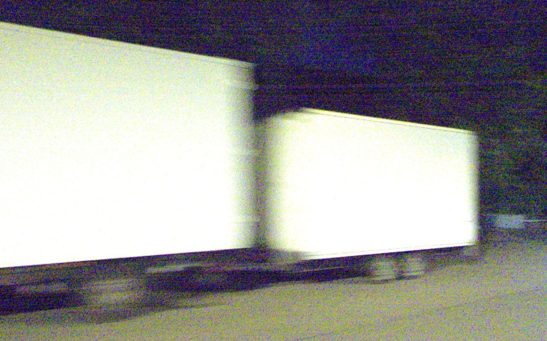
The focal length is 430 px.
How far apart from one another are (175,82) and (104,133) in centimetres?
109

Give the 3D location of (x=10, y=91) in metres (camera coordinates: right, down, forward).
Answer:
(-2.71, -0.79, 4.26)

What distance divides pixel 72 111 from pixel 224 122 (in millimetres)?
1890

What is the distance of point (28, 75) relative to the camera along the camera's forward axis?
14.4 feet

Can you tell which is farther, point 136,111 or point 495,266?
point 495,266

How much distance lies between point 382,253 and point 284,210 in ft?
6.83

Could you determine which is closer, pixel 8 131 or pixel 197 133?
pixel 8 131

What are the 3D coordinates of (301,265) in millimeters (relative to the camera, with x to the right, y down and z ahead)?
(418, 1443, 6789)

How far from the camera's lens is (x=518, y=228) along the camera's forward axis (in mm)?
15901

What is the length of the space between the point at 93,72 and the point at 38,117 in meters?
0.78

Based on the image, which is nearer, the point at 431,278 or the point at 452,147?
the point at 431,278

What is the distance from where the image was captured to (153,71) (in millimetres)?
5199

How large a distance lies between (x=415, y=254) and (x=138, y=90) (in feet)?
18.8

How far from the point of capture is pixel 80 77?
468 centimetres

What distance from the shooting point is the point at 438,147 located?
839 cm

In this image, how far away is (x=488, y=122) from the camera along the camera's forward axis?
1535cm

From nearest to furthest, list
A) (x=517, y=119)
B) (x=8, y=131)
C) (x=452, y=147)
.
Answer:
1. (x=8, y=131)
2. (x=452, y=147)
3. (x=517, y=119)

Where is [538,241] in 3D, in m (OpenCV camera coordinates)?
(8.05, 2.11, 13.80)

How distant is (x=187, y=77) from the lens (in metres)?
5.43

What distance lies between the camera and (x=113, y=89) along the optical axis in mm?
4885

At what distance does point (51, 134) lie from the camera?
4.49m

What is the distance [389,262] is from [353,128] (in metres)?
2.41

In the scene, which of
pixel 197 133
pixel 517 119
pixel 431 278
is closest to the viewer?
pixel 197 133
